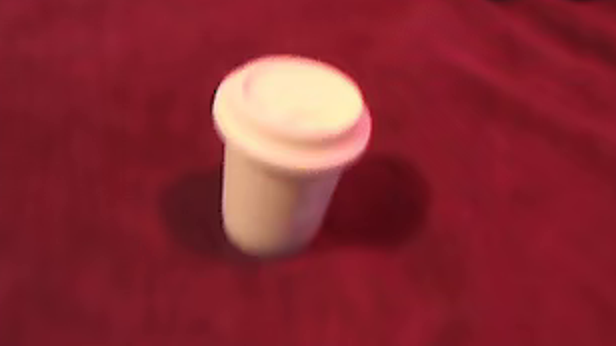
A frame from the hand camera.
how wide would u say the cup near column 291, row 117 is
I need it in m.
0.031 metres
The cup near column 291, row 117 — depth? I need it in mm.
197 millimetres
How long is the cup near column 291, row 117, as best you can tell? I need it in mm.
46 millimetres
